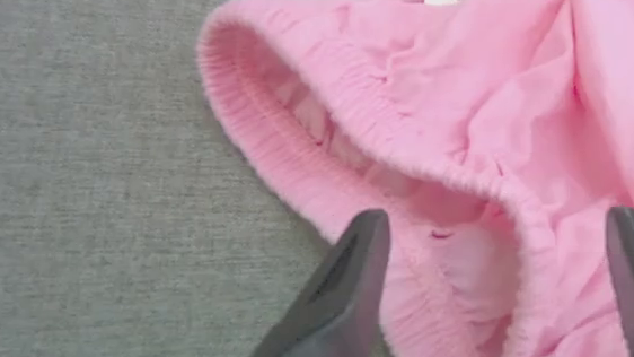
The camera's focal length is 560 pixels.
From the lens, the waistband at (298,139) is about 15.9 centimeters away.
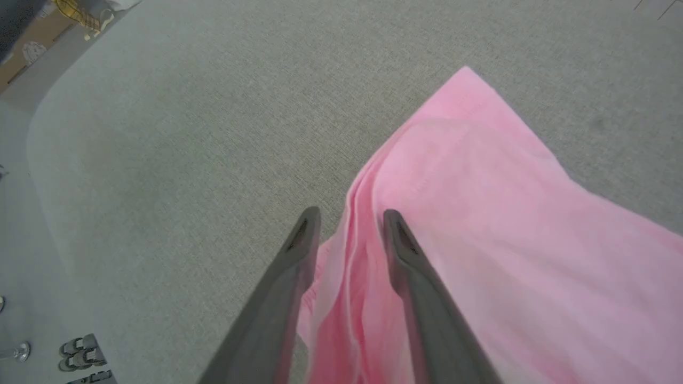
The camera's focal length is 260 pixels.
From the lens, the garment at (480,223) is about 13.7 centimeters away.
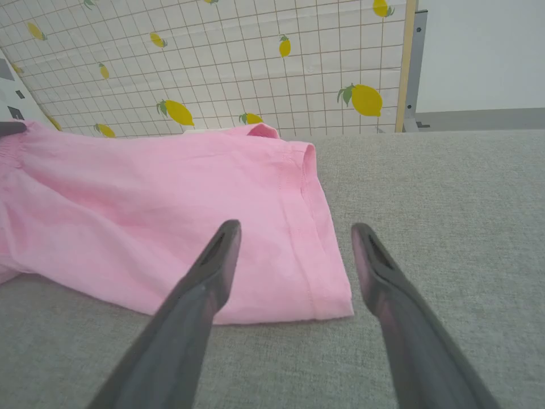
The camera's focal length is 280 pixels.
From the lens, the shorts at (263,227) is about 19.3 centimeters away.
